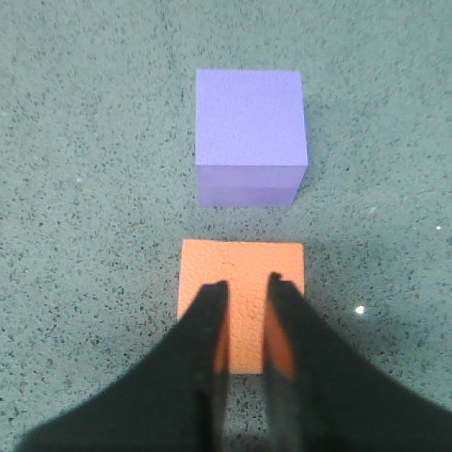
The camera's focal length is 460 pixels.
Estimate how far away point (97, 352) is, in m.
0.262
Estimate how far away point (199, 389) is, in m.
0.068
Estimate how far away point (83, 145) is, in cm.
31.0
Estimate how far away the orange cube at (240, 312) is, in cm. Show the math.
True size ~ 6.1 cm
Edge pixels: (238, 374), (243, 241)
Size in the image = sqrt((243 - 238)**2 + (374 - 241)**2) = 133 px
Depth = focal length * true size / size in the image = 460 * 6.1 / 133 = 21.1 cm
